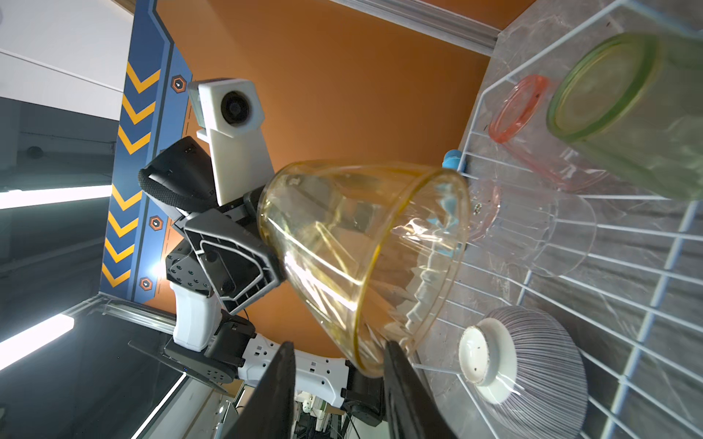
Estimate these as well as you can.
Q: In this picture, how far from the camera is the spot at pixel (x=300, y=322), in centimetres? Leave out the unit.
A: 80.1
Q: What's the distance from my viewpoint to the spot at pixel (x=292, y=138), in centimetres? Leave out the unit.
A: 70.0
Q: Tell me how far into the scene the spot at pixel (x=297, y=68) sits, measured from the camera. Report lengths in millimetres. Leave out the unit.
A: 671
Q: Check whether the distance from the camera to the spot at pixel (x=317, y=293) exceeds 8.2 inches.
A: nope
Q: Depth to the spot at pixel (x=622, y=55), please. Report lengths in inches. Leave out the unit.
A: 5.7
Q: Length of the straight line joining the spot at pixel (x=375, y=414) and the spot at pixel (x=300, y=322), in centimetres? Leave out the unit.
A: 41.8
